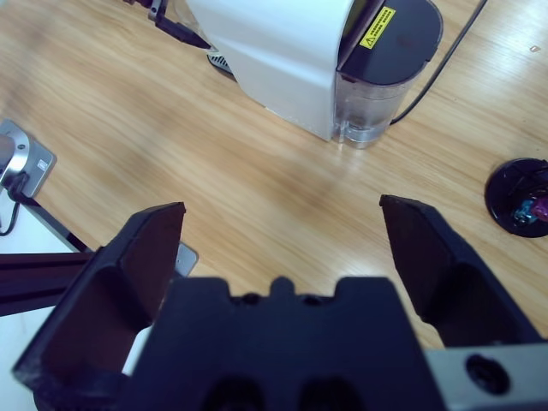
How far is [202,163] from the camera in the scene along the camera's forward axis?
443mm

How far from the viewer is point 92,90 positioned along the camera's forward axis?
19.73 inches

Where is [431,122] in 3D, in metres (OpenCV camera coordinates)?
(0.229, -0.144, 0.384)

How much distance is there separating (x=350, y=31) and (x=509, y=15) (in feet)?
1.155

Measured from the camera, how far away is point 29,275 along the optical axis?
8.94 inches

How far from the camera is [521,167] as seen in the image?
346 millimetres

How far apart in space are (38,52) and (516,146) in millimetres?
946

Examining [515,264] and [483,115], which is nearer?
[515,264]

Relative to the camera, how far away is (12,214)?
0.504 meters

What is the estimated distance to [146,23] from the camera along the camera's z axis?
1.627ft

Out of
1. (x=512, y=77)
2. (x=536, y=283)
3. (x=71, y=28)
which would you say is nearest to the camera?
(x=536, y=283)

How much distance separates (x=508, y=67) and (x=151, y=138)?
595 mm

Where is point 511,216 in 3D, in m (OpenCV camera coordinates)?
(0.312, -0.002, 0.339)

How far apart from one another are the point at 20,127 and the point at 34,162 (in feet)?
0.372

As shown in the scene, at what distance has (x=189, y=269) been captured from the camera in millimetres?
416

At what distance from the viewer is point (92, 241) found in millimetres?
465

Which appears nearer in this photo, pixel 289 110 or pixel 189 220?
pixel 289 110

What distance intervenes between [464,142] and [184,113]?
0.460 meters

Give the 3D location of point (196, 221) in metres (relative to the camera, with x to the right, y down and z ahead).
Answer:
(-0.144, 0.007, 0.433)

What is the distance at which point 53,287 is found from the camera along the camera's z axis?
9.82 inches

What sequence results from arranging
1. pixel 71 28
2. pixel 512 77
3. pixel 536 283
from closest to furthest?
pixel 536 283, pixel 512 77, pixel 71 28

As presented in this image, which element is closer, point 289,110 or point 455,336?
point 455,336

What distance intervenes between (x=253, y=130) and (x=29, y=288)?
349mm
